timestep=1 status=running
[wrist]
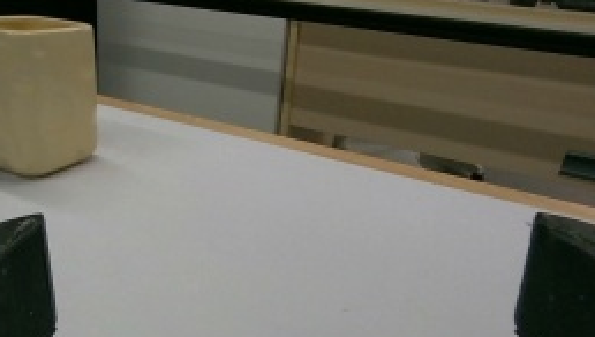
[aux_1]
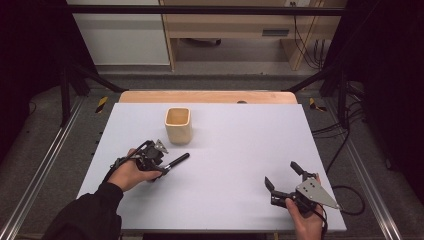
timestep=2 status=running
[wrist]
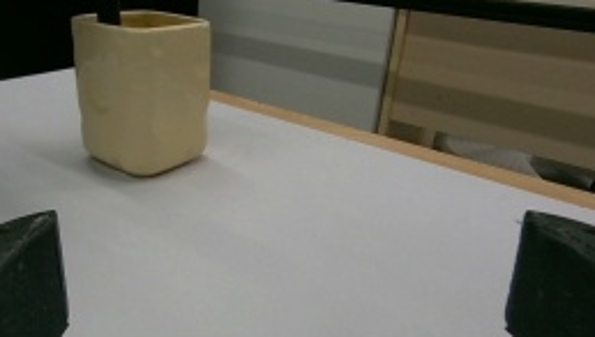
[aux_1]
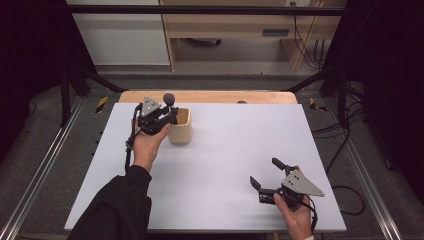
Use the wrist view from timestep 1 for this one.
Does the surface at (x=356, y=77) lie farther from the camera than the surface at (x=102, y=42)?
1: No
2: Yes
1: No

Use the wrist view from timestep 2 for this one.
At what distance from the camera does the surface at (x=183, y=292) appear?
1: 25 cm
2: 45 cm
1: 25 cm

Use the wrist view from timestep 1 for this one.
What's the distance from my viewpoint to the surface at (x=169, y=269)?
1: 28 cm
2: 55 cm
1: 28 cm

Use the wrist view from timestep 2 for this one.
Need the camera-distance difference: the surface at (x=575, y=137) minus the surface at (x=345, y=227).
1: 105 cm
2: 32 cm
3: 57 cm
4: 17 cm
1: 105 cm

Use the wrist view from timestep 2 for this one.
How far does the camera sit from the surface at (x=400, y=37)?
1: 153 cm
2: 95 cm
1: 153 cm

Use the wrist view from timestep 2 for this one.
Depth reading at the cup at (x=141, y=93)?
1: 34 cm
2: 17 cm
1: 34 cm

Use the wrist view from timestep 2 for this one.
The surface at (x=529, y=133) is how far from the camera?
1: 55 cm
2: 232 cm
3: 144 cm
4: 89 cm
3: 144 cm

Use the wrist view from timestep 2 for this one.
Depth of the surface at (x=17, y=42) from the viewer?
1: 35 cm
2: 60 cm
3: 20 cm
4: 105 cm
4: 105 cm

